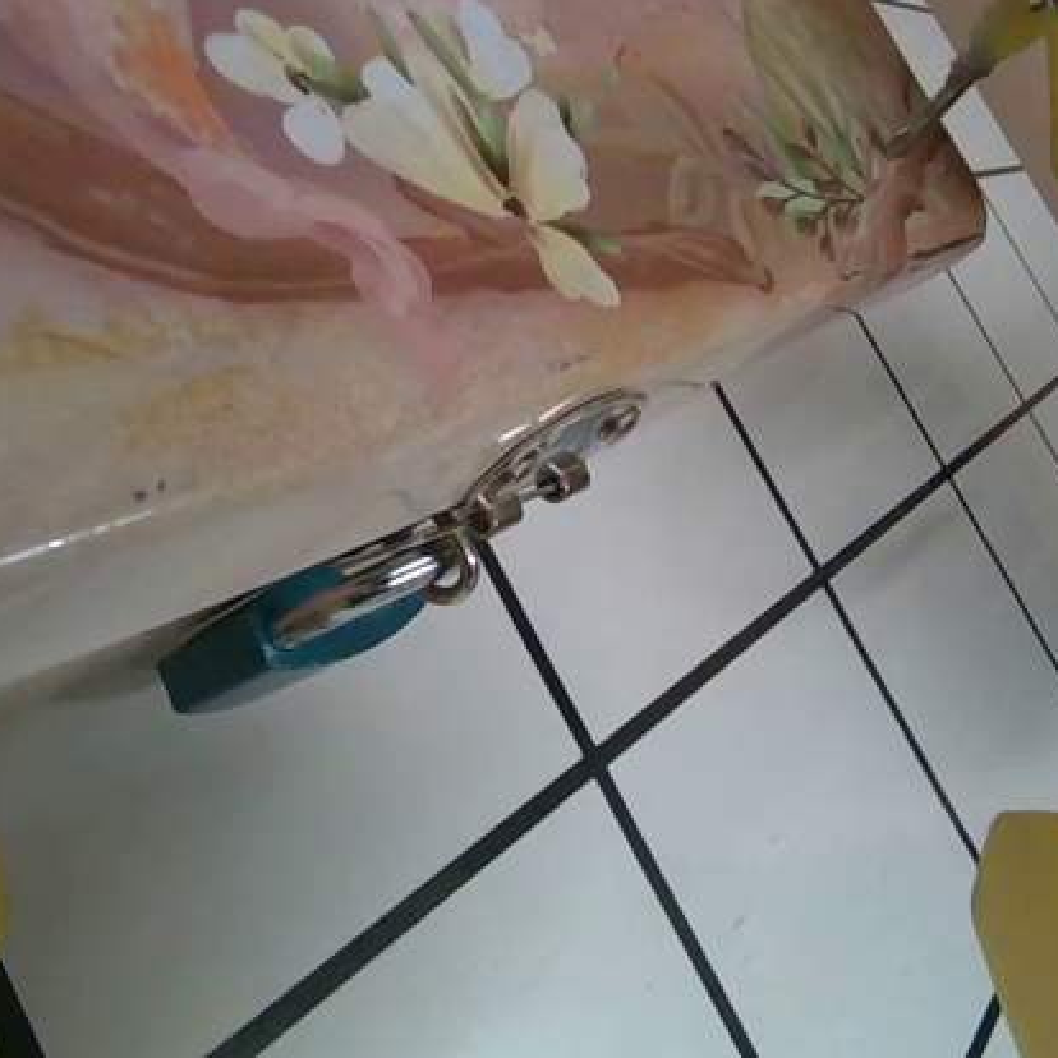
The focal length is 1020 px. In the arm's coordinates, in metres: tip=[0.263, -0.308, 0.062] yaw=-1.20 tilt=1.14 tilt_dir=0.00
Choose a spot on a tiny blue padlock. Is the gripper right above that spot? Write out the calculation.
Tiny blue padlock: at (269, 640)
Spot straight below the gripper: (231, 926)
Offset right in the picture ≈ -0.015 m, ignoring height (the point only appears right of the landing spot because of the viewpoint)
Offset up in the picture ≈ 0.025 m
Picture right, in the arm's axes = (cos(yaw), sin(yaw)) = (cos(-1.20), sin(-1.20)) = (0.362, -0.932)
Picture up, in the arm's axes = (-sin(yaw), cos(yaw)) = (0.932, 0.362)
Move = offset right × picture right + offset up × picture up = -0.015 × (0.362, -0.932) + 0.025 × (0.932, 0.362) = (0.018, 0.023) m
Goal = tip + move = (0.263, -0.308) + (0.018, 0.023) = (0.281, -0.285) m
Distance to move = √(0.018² + 0.023²) = 0.029 m
Lined up (within 0.02 m)? 0.029 ≥ 0.02, so no
